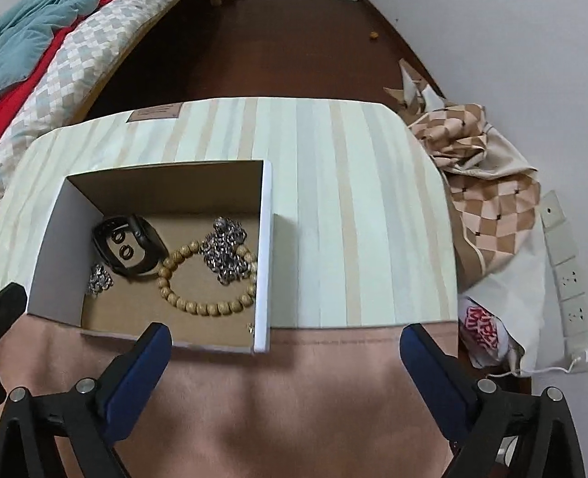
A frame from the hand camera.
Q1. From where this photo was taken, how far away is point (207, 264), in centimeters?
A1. Close to 21.4 cm.

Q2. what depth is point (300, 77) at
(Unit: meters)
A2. About 1.005 m from the camera.

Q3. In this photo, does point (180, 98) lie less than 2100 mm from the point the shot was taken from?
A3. Yes

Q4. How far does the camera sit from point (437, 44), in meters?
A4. Estimated at 0.836 m.

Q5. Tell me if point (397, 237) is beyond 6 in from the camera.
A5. Yes

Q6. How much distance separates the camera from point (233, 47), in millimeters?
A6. The camera is 1114 mm from point (233, 47).

